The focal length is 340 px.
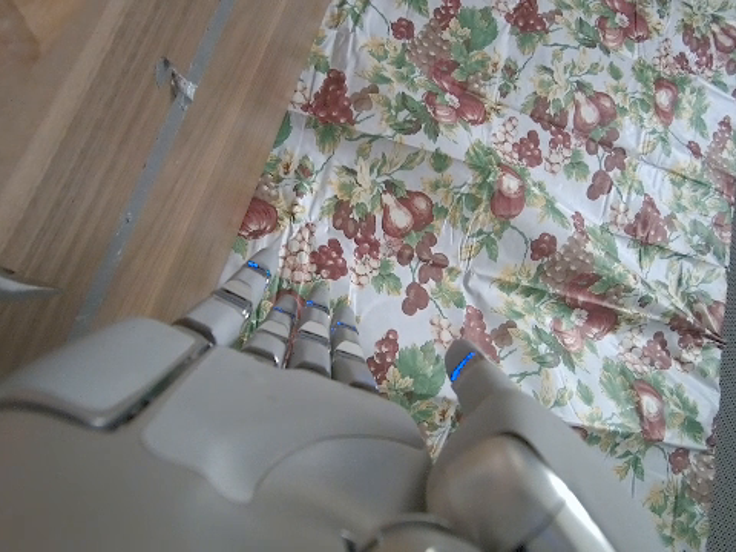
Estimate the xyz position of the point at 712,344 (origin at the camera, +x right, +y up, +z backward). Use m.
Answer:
(0.616, -0.113, -0.618)

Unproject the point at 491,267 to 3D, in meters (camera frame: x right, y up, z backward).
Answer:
(0.207, 0.013, -0.574)

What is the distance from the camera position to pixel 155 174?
230 mm

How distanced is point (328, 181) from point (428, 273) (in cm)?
20.9

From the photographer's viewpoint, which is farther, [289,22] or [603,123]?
[603,123]

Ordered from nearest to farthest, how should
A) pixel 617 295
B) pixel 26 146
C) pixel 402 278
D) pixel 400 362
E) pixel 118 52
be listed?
pixel 26 146, pixel 118 52, pixel 400 362, pixel 402 278, pixel 617 295

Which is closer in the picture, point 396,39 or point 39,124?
point 39,124

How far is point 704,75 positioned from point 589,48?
0.863 feet

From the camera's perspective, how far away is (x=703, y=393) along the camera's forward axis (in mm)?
598

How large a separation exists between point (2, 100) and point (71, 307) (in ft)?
0.361

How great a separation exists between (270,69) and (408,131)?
23.4 centimetres

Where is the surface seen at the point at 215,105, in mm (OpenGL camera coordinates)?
(-127, 132, -284)

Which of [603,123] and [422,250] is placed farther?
[603,123]

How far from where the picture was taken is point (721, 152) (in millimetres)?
685

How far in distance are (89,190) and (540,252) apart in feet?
1.937

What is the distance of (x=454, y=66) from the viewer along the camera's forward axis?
1.995 feet

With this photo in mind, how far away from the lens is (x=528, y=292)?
582 mm

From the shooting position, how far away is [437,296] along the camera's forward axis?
54.5 cm

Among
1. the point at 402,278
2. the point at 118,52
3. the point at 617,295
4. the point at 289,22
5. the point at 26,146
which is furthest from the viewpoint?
the point at 617,295

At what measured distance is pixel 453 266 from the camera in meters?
0.563

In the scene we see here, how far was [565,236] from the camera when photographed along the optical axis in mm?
579

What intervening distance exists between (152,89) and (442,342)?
446 mm

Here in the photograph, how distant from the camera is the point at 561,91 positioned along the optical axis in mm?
636
